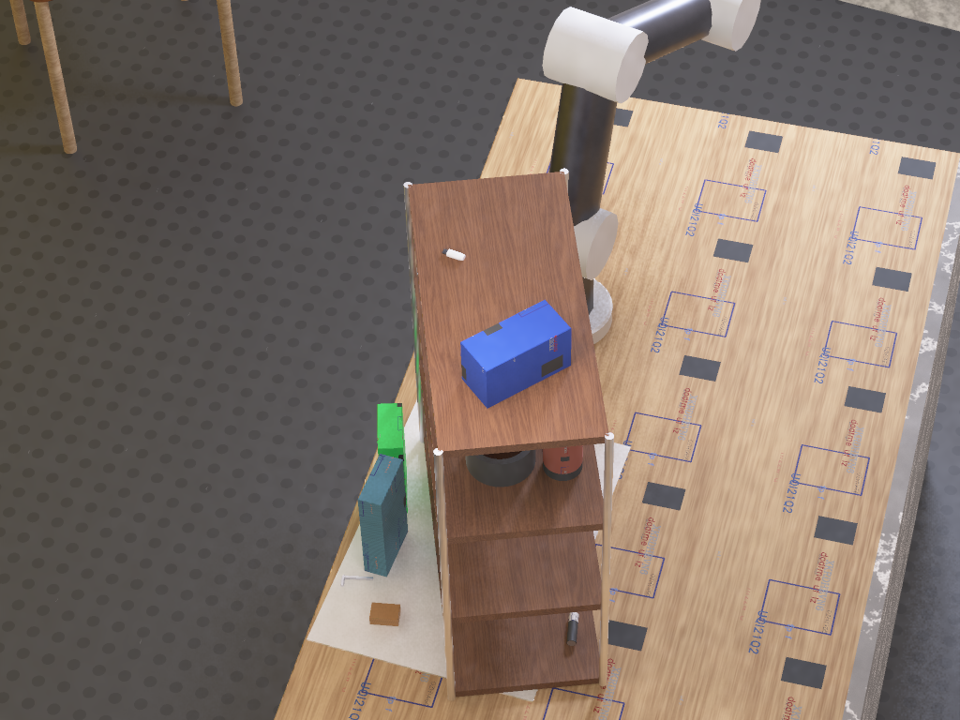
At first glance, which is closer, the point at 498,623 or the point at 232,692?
the point at 498,623

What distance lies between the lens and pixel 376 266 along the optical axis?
5.26 metres

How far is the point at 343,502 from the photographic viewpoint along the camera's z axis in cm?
486.1

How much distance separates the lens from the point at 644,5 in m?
3.77

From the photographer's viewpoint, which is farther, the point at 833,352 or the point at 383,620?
the point at 833,352

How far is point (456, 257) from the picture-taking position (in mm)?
3365

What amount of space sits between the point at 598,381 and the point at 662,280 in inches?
35.12

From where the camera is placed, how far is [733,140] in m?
4.30

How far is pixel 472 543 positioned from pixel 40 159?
229.7 centimetres

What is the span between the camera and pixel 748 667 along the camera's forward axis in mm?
3603

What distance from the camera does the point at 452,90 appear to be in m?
5.61

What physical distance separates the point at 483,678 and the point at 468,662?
35 millimetres

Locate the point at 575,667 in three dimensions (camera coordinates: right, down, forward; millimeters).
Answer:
(135, 435, 3590)

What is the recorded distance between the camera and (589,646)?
11.853 ft

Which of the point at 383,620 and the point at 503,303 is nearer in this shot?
the point at 503,303

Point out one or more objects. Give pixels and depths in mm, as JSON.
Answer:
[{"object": "battery", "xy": [572, 629], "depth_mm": 3615}]

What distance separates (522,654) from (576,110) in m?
0.80

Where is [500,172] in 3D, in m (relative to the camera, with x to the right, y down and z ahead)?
(0.034, -0.316, 4.263)
